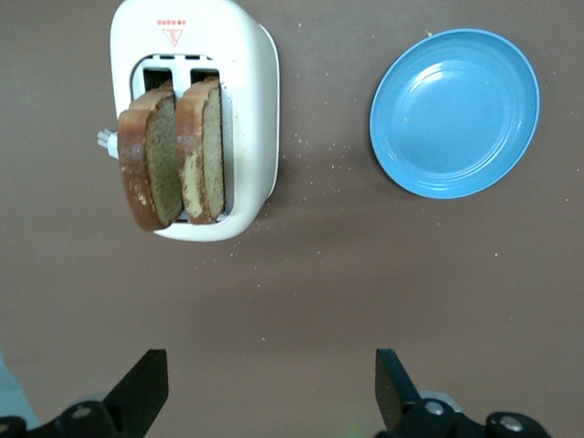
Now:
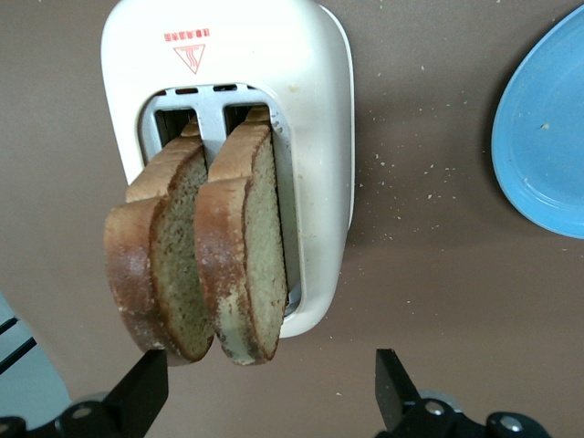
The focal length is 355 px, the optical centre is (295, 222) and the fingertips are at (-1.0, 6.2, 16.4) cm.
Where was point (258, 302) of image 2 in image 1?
[207, 177]
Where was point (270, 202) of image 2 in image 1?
[217, 129]
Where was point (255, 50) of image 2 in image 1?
[213, 36]
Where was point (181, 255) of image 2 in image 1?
[158, 151]
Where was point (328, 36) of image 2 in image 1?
[258, 37]
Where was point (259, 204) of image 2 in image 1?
[210, 121]
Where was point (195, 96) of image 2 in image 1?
[172, 61]
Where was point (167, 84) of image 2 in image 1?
[155, 51]
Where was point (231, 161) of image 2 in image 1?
[196, 91]
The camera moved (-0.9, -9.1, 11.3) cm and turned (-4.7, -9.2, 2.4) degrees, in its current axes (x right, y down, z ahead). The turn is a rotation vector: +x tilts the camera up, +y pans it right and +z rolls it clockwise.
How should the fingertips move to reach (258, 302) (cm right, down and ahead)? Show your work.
In image 1: (207, 177)
Lens distortion: small
Without the rotation = (207, 177) rotated by (4.7, 9.2, -2.4) degrees = (263, 151)
Parallax in y = 151 − 302 = -151 px
Pixels from centre = 151 − 222 = -71 px
Depth = (focal length × move down − pixels from centre × move ahead) ÷ parallax = (355 × (-9.1) − (-71) × 11.3) ÷ (-151) = (-3230.5 − (-802.3)) ÷ (-151) = -2428.2 ÷ (-151) = 16.1 cm
Right of the camera = (x − centre x) × depth ÷ focal length = (258 − 295) × 16.1 ÷ 355 = -1.7 cm
Down from the camera = (y − centre y) × depth ÷ focal length = (302 − 222) × 16.1 ÷ 355 = 3.6 cm
From the fingertips = (right, down, depth) − fingertips = (-1.7, 3.6, 16.1) − (-1.0, 6.2, 16.4) = (-0.7, -2.6, -0.3) cm
If I closed now, would that point be between the fingertips? no
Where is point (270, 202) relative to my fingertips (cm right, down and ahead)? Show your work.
In image 1: (217, 129)
Lens distortion: small
Without the rotation = (217, 129) rotated by (4.7, 9.2, -2.4) degrees = (270, 102)
Parallax in y = 102 − 202 = -100 px
Pixels from centre = 102 − 222 = -120 px
Depth = (focal length × move down − pixels from centre × move ahead) ÷ parallax = (355 × (-9.1) − (-120) × 11.3) ÷ (-100) = (-3230.5 − (-1356)) ÷ (-100) = -1874.5 ÷ (-100) = 18.7 cm
Right of the camera = (x − centre x) × depth ÷ focal length = (270 − 295) × 18.7 ÷ 355 = -1.3 cm
Down from the camera = (y − centre y) × depth ÷ focal length = (202 − 222) × 18.7 ÷ 355 = -1.1 cm
From the fingertips = (right, down, depth) − fingertips = (-1.3, -1.1, 18.7) − (-1.0, 6.2, 16.4) = (-0.3, -7.3, 2.3) cm
If I closed now, would that point be between the fingertips? no
